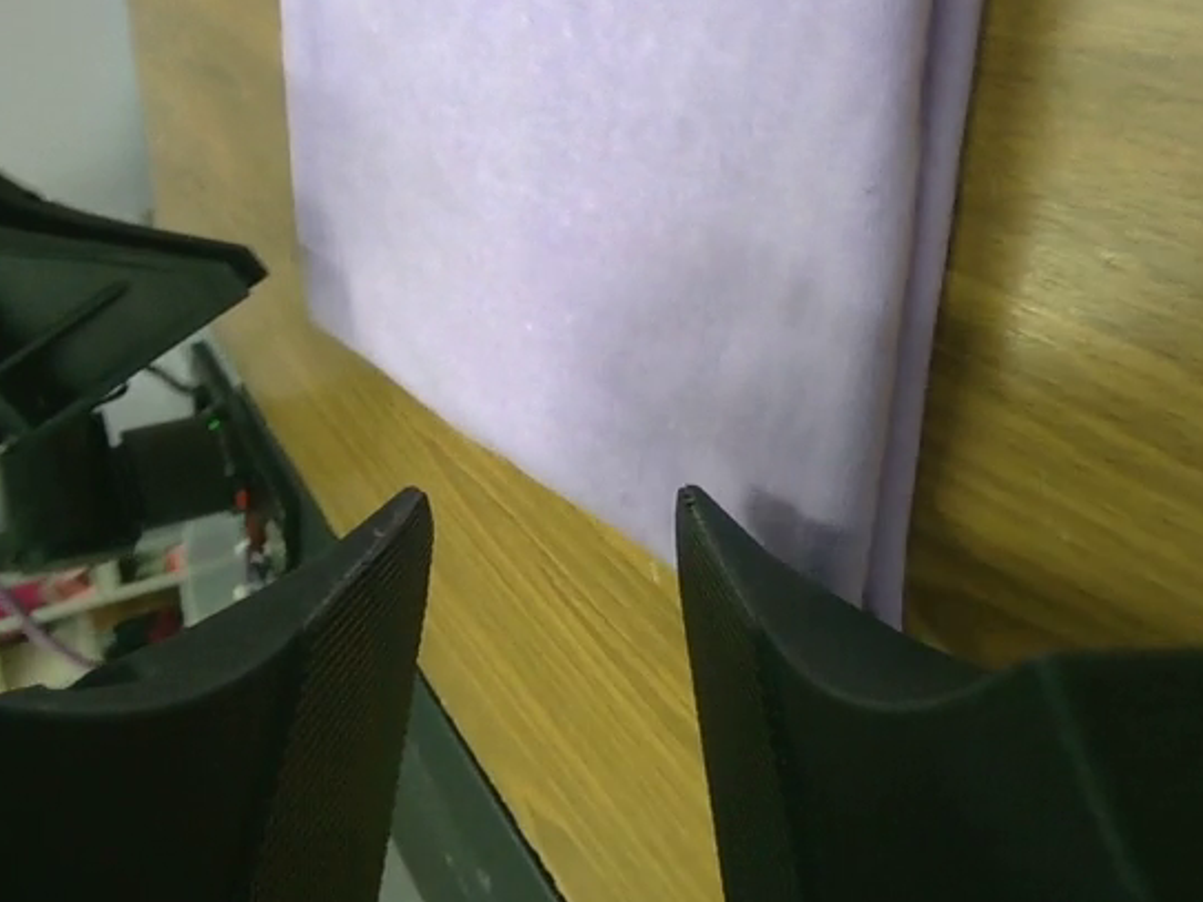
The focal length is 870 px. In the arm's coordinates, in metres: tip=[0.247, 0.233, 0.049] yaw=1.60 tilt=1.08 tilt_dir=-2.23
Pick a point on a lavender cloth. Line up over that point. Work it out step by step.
Lavender cloth: pixel (625, 107)
Where the gripper would land: (705, 461)
Gap right in the image: about -0.021 m
Gap up in the image: about 0.066 m
Image right, in the arm's axes = (cos(yaw), sin(yaw)) = (cos(1.60), sin(1.60)) = (-0.029, 1.000)
Image up, in the arm's axes = (-sin(yaw), cos(yaw)) = (-1.000, -0.029)
Move = gap right * image right + gap up * image up = -0.021 * (-0.029, 1.000) + 0.066 * (-1.000, -0.029) = (-0.065, -0.023) m
Goal = tip + move = (0.247, 0.233) + (-0.065, -0.023) = (0.182, 0.210) m
Distance to move = sqrt((-0.065)^2 + (-0.023)^2) = 0.069 m
Lined up before moving (within 0.02 m)? 0.069 >= 0.02, so no
